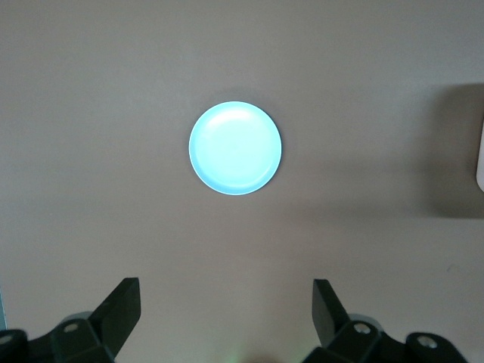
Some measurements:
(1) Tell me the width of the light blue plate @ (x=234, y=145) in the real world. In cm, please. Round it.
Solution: roughly 18 cm
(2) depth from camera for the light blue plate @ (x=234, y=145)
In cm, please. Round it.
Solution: roughly 59 cm
